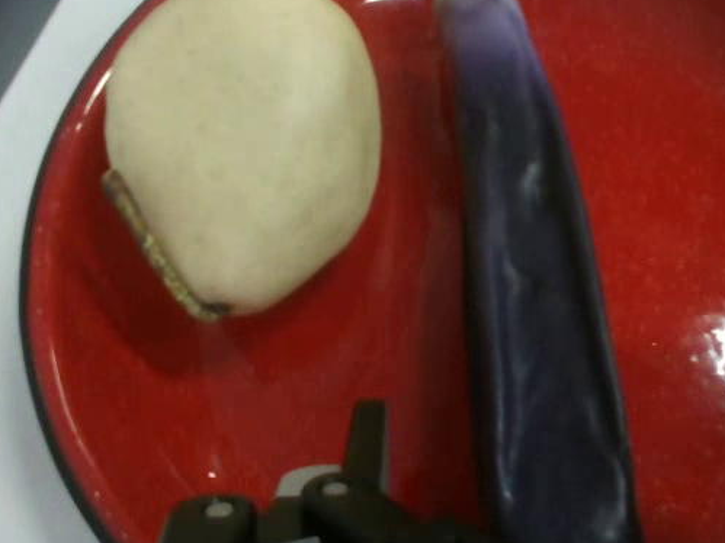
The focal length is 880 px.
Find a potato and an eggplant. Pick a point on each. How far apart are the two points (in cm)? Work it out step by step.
Potato: pixel (236, 140), depth ~ 20.7 cm
Eggplant: pixel (541, 296), depth ~ 21.2 cm
Offset in the image plane ~ 8.1 cm
Depth offset = 21.2 - 20.7 = 0.5 cm
Total distance = sqrt(offset in the image plane**2 + depth offset**2) = sqrt(8.1**2 + 0.5**2) = 8.1 cm
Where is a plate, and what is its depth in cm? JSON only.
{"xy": [722, 109], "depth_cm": 26.7}
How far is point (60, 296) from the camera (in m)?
0.228
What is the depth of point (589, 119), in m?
0.270
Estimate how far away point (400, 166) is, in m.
0.268
